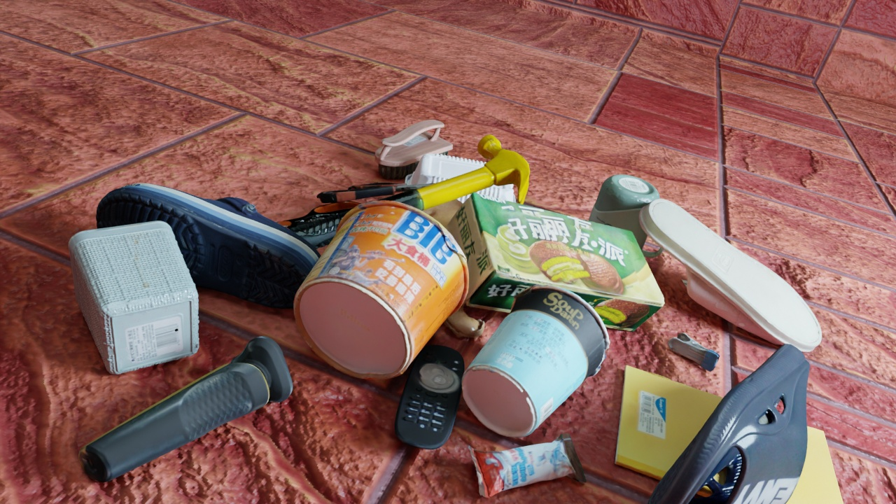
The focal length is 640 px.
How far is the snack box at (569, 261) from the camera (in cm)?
72.5
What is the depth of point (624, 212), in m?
0.851
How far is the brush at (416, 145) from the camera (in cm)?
101.8
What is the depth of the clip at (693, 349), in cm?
73.4
